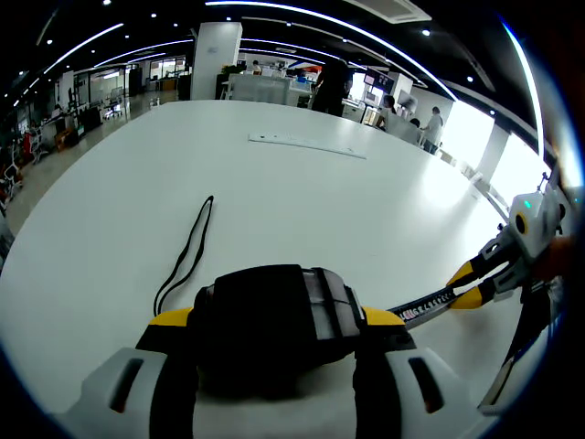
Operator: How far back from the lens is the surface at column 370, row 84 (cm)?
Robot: 254.1 cm.
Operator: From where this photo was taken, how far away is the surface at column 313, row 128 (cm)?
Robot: 56.1 cm from the camera.
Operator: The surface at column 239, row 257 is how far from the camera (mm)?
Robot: It's about 169 mm away.
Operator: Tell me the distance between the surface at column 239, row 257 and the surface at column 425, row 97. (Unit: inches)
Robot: That's roughly 277.6 in.
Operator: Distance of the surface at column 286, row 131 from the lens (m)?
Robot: It's 0.473 m away.
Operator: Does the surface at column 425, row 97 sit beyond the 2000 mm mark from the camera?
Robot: Yes
